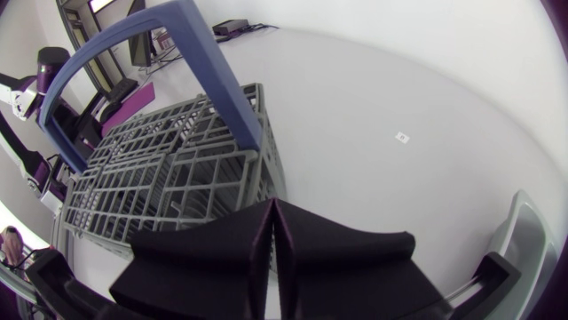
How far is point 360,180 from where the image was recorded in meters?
0.217

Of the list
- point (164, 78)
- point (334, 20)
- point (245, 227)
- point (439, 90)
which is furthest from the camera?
point (164, 78)

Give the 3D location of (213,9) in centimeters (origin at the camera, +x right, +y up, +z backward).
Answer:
(-47.1, 106.0, -120.4)

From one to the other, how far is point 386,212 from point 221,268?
199 millimetres

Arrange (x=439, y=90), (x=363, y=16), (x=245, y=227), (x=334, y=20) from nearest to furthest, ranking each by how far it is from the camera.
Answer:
(x=245, y=227), (x=439, y=90), (x=363, y=16), (x=334, y=20)

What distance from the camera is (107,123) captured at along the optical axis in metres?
0.561

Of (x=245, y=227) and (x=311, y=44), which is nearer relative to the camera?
(x=245, y=227)

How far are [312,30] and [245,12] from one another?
1.681ft

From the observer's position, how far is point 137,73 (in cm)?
100.1

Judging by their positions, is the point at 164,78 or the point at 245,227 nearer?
the point at 245,227

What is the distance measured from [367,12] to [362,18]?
2.8 centimetres

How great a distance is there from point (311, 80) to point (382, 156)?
223mm

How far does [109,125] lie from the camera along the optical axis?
1.748 feet

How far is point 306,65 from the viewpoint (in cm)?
44.1

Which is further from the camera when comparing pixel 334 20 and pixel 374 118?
pixel 334 20

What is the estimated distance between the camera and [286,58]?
1.624 ft

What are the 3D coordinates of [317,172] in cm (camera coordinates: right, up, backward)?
(5.0, -2.7, -23.9)

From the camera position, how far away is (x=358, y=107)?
30.3cm

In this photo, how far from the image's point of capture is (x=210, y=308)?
27mm

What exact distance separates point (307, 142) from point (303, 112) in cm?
6.9

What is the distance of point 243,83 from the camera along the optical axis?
445mm

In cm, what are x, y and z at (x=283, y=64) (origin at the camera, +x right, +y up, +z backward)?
(1.9, 21.1, -46.9)

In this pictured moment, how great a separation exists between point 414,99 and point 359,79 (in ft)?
0.380
